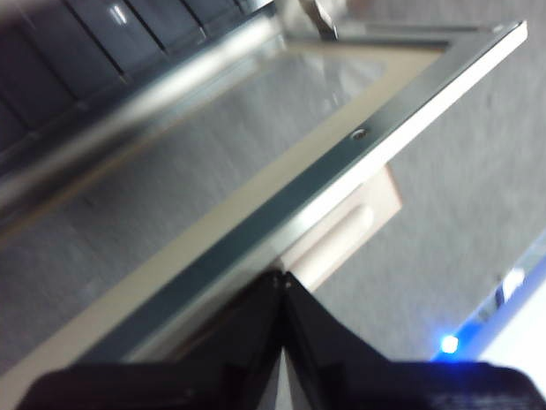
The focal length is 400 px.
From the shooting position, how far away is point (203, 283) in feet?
0.361

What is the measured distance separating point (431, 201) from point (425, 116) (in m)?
0.227

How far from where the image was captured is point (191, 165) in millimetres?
293

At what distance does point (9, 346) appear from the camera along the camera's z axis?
0.252 meters

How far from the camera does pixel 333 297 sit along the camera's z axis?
0.307 metres

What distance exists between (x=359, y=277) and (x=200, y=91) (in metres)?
0.187

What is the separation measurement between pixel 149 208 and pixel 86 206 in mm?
40

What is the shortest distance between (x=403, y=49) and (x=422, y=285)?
0.208 meters

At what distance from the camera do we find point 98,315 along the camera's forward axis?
14.2 cm

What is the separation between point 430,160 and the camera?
342 mm

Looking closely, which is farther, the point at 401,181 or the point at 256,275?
the point at 401,181

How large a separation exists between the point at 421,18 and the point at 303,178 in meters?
0.305

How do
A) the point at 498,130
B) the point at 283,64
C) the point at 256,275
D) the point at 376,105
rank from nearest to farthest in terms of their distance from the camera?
the point at 256,275 → the point at 376,105 → the point at 283,64 → the point at 498,130

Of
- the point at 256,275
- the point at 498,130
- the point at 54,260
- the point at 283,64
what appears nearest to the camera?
the point at 256,275

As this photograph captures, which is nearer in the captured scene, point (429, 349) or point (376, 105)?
point (376, 105)

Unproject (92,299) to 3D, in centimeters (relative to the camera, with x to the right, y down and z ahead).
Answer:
(-11.9, 6.2, 26.7)

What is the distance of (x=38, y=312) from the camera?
0.259m

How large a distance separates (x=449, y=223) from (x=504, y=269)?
0.066 metres

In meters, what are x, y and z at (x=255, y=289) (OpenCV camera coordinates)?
(-0.005, 0.025, 0.118)

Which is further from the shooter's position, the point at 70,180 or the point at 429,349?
the point at 429,349

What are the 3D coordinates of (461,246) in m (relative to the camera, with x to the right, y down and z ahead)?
(0.161, 0.036, 0.339)

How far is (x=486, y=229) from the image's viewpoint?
0.348 meters

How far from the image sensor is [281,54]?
32.1 cm
